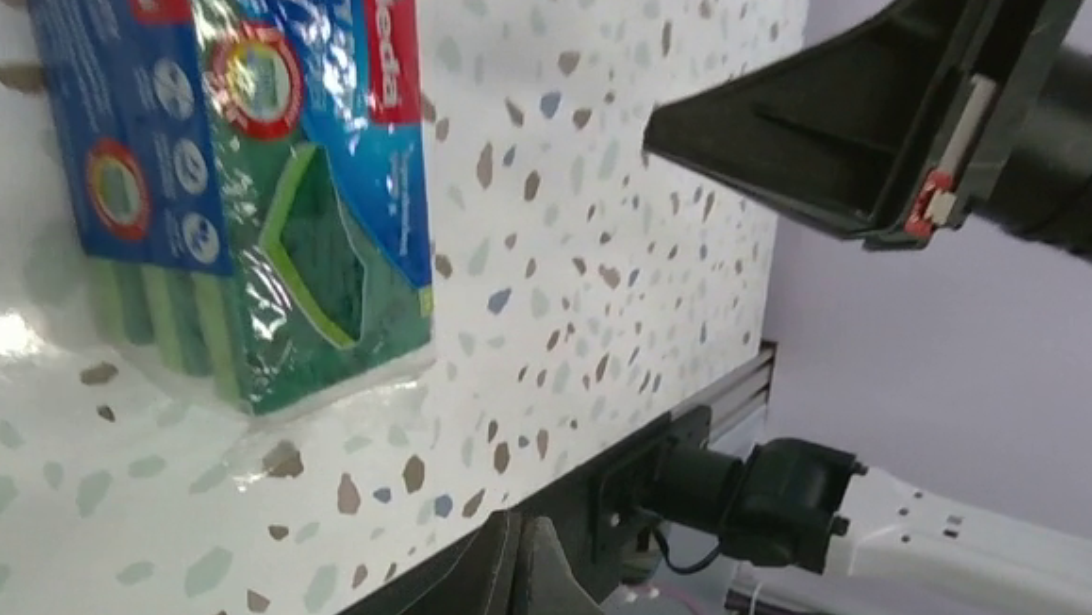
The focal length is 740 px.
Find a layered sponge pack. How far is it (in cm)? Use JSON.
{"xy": [232, 82], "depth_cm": 16.3}
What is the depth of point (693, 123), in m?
0.24
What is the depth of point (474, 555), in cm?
11.5
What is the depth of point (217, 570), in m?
0.26
